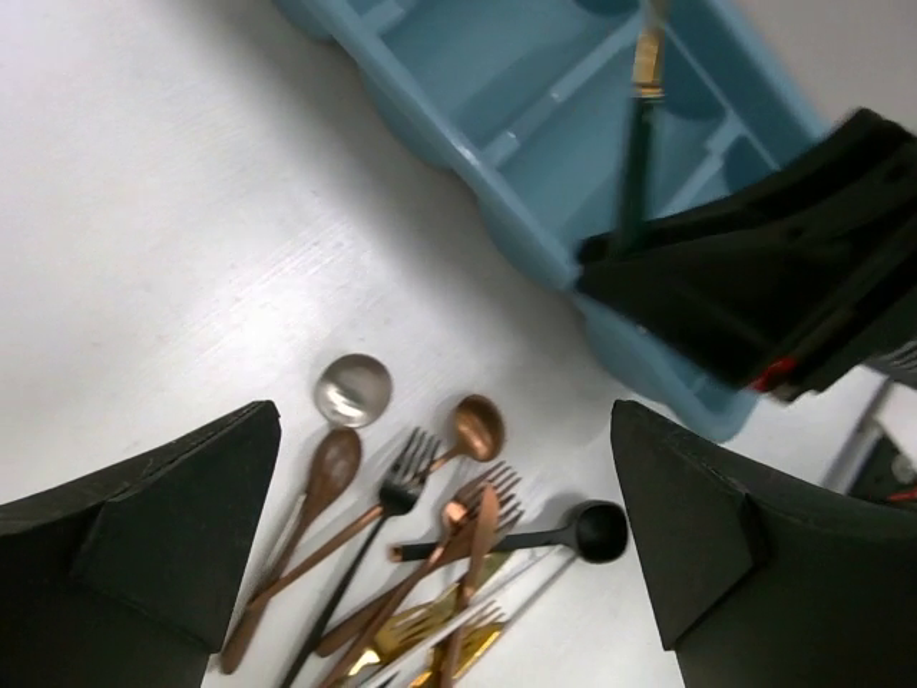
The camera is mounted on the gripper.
Question: What's the spacing between the jaw tips and the dark fork located at (406, 479)?
(A) 14.8 centimetres
(B) 9.2 centimetres
(C) 23.8 centimetres
(D) 38.3 centimetres
Answer: C

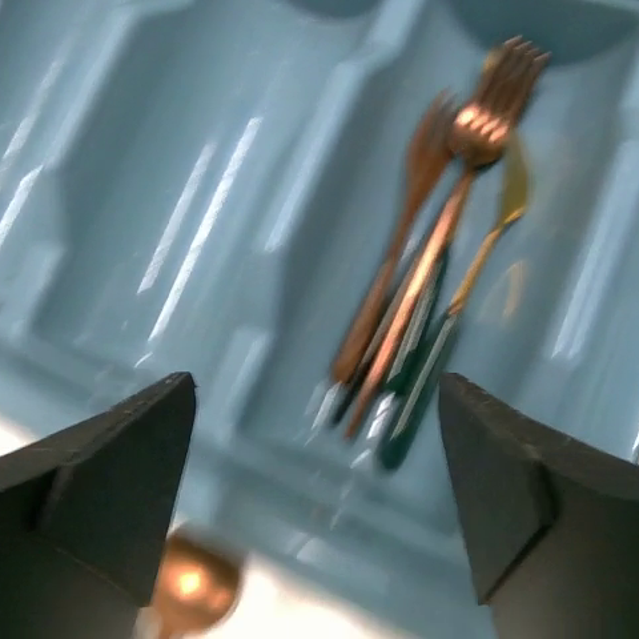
Question: What's the spacing between the jaw tips and the copper fork located at (427, 156)?
(A) 9.8 centimetres
(B) 16.4 centimetres
Answer: B

